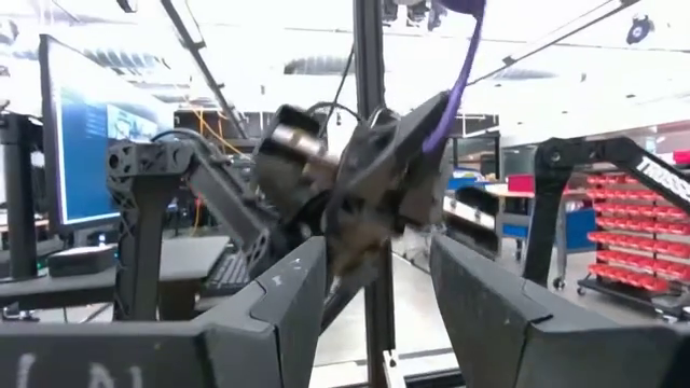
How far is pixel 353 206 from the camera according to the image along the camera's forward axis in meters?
0.21

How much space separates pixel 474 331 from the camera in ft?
0.26

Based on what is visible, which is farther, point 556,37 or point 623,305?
point 556,37

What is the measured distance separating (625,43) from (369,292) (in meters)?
5.52

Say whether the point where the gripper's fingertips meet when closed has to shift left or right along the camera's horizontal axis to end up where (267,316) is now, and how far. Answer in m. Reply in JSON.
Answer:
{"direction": "left", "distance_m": 0.024}

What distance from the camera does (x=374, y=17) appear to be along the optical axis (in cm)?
47.1

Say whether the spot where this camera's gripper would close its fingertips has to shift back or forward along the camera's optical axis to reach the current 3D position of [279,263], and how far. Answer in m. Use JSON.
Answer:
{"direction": "back", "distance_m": 0.023}

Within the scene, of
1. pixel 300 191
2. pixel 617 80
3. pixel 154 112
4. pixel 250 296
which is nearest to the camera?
pixel 250 296

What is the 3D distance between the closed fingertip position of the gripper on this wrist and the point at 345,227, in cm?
12.0

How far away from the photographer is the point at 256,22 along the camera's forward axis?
11.515ft

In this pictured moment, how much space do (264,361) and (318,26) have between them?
13.194ft

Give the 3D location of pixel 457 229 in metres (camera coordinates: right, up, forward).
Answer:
(0.079, -0.022, 0.250)

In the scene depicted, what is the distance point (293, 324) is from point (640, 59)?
5.97 m

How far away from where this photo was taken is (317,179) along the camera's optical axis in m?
0.23

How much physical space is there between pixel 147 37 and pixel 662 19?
5780 mm

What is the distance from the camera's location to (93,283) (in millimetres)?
805

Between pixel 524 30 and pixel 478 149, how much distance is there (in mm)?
1498

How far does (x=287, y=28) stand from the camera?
3624mm

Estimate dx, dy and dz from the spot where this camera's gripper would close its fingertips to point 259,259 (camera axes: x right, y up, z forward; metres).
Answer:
(-0.090, -0.036, 0.206)

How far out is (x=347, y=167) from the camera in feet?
0.72

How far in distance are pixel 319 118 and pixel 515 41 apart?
16.355 ft

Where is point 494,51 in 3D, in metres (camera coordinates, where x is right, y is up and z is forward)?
(1.861, 1.860, 4.395)

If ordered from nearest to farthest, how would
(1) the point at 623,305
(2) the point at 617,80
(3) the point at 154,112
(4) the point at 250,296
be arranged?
1. (4) the point at 250,296
2. (3) the point at 154,112
3. (1) the point at 623,305
4. (2) the point at 617,80

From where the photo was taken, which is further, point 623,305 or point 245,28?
point 245,28

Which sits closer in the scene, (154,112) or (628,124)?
(154,112)

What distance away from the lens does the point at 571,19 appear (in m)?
3.73

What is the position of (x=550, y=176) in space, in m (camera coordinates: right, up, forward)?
(0.283, 0.030, 0.483)
